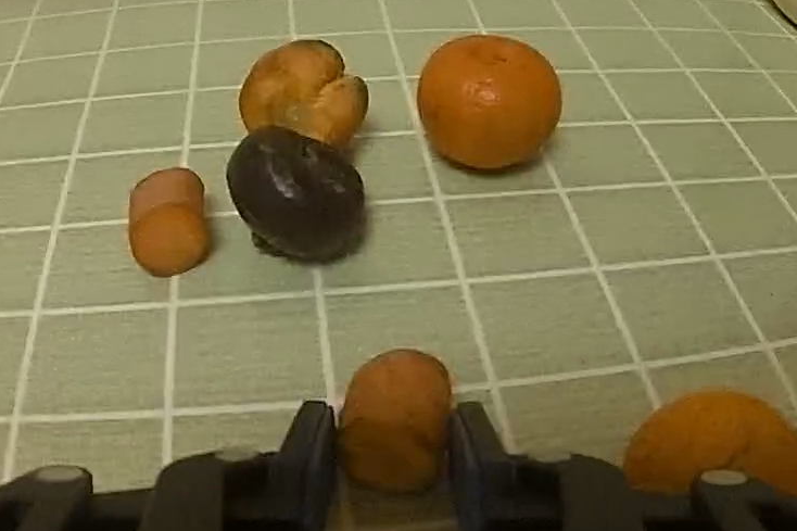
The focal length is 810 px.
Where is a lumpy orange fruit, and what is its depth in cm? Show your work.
Pixel: (490, 92)
Edges: (418, 92), (560, 112)
Apparent size = sqrt((560 - 418)^2 + (112 - 92)^2) = 143 px
Actual size: about 4.3 cm
Depth = focal length * actual size / apparent size = 810 * 4.3 / 143 = 24.4 cm
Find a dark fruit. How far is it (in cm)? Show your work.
Pixel: (296, 191)
Edges: (227, 169), (363, 222)
Apparent size = sqrt((363 - 227)^2 + (222 - 169)^2) = 146 px
Actual size: about 3.8 cm
Depth = focal length * actual size / apparent size = 810 * 3.8 / 146 = 21.1 cm
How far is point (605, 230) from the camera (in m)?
0.234
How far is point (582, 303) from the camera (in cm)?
21.1
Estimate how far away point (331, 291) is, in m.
0.211
